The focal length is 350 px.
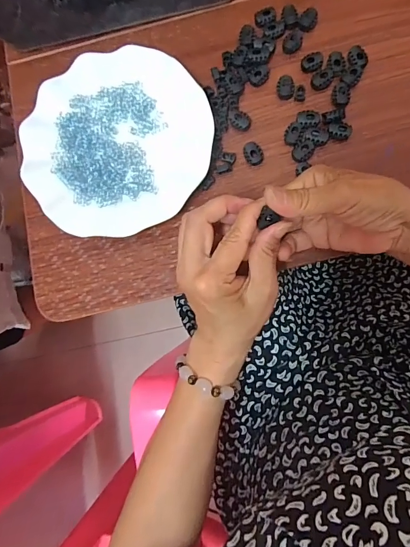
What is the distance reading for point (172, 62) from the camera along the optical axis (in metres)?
0.32

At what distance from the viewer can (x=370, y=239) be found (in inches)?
10.38

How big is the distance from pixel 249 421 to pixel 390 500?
223 millimetres

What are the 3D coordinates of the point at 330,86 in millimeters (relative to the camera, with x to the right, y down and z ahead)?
(125, -186, 315)

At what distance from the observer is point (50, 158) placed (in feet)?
1.13

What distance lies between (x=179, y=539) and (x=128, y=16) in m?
0.49

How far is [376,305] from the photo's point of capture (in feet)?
1.38

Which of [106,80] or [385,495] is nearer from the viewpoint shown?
[385,495]

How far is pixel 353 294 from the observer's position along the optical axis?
1.527 feet

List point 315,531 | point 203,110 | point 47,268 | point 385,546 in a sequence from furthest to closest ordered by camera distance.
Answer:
point 47,268
point 203,110
point 315,531
point 385,546

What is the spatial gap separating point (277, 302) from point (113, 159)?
253mm

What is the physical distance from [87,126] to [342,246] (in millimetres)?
273

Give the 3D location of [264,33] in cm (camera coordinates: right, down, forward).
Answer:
(6.0, -24.4, 32.4)

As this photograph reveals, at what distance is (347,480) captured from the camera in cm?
24.0

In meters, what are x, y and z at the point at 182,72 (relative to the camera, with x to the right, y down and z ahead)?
(-0.021, -0.196, 0.322)

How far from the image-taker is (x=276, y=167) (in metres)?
0.33

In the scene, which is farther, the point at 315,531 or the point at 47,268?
the point at 47,268

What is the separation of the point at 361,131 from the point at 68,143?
0.948 feet

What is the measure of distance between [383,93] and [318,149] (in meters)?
0.09

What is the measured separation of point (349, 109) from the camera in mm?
316

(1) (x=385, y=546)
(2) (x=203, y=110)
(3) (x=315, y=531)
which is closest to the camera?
(1) (x=385, y=546)

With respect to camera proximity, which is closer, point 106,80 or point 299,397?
point 106,80

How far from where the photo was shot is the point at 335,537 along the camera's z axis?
216mm
